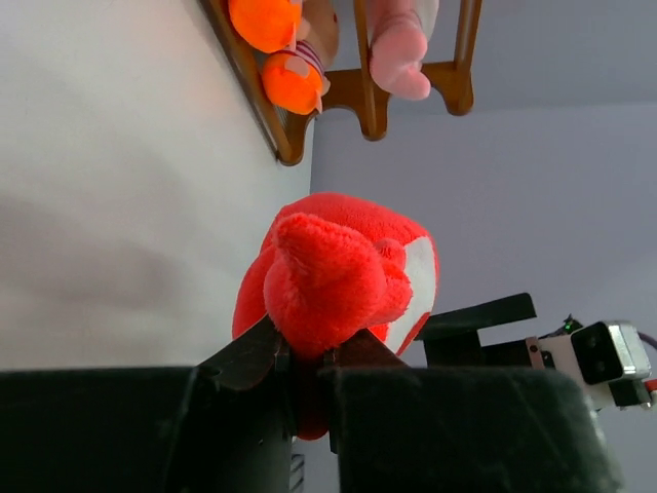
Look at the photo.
Please tell me the depth of point (568, 175) as seen from the camera. [centimetres] Answer in a sentence. I'd say 83.7cm.
whether point (492, 362) is farther from the viewer than point (107, 201)
Yes or no? yes
How far apart are point (492, 362) and point (95, 288) in real space, point to point? [centimetres] Answer in a sentence. I get 31.4cm.
Distance between point (101, 192) and point (516, 228) please
[centimetres] Answer in a sentence. They're about 77.5cm apart.
What distance is point (101, 192) from the camera at? [centimetres] Answer in a sentence. I'd estimate 26.9cm.
What's nearer the camera in this picture, point (516, 228) or point (221, 191)? Answer in a sentence. Point (221, 191) is in front.
